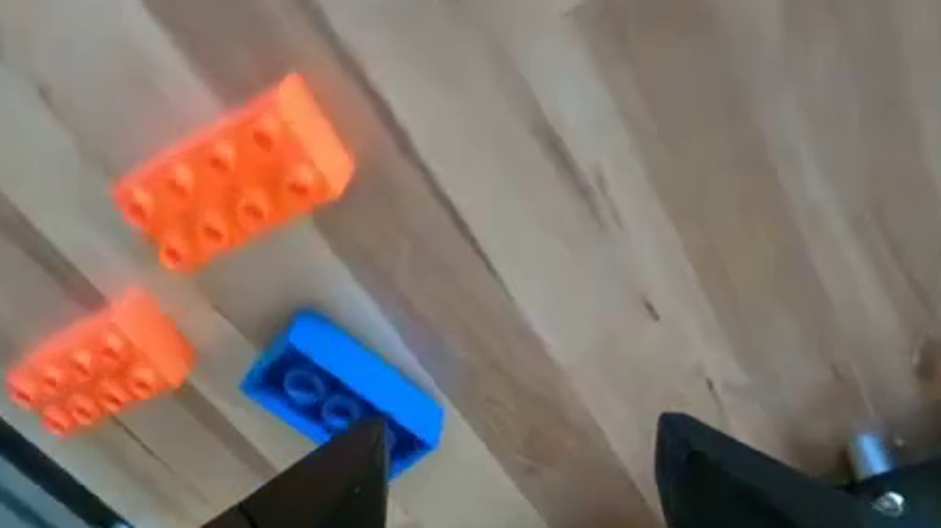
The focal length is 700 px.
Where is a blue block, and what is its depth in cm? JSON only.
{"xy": [319, 378], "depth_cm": 23.6}
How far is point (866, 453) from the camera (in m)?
0.248
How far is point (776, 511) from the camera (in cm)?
7.2
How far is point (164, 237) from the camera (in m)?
0.208
